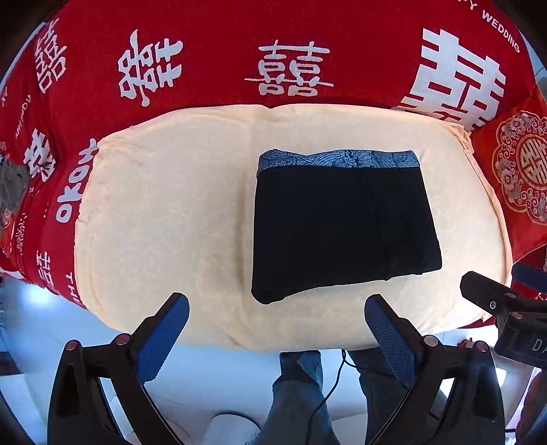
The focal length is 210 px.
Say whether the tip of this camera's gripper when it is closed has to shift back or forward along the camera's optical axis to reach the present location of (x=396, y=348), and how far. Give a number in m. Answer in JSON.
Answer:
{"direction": "back", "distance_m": 0.060}

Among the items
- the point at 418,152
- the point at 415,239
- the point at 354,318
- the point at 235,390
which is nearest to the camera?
the point at 415,239

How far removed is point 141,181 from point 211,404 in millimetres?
965

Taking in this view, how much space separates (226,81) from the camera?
37.9 centimetres

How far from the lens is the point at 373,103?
1.303 ft

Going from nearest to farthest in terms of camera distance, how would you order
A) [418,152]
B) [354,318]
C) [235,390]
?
1. [354,318]
2. [418,152]
3. [235,390]

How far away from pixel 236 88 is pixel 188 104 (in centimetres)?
13.0

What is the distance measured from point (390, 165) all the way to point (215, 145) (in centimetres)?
34.7

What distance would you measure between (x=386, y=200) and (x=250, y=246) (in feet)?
0.758

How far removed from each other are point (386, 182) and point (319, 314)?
228mm

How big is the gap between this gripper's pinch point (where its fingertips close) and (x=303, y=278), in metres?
0.135

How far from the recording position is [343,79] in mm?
351

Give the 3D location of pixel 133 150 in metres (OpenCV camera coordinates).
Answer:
(-0.361, -0.212, 0.418)

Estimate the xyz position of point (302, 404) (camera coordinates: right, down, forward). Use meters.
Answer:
(0.052, 0.330, 0.306)

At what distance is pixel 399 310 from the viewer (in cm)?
30.3

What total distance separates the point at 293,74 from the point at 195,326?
543mm

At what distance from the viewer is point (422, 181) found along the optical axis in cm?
26.6

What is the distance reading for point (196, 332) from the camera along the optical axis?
33.8 centimetres

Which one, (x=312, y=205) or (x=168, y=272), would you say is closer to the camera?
(x=312, y=205)

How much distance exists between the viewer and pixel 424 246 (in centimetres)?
24.4

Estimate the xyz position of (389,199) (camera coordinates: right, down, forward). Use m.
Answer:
(0.165, -0.049, 0.267)

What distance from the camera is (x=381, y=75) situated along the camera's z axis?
1.042 feet

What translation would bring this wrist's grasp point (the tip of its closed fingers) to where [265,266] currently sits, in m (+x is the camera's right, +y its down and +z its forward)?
(-0.012, 0.007, 0.138)

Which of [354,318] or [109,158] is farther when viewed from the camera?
[109,158]

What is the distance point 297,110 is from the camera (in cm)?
42.6

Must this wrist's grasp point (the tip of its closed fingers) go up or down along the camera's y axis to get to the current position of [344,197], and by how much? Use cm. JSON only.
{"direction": "up", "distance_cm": 8.5}

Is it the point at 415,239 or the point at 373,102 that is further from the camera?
the point at 373,102
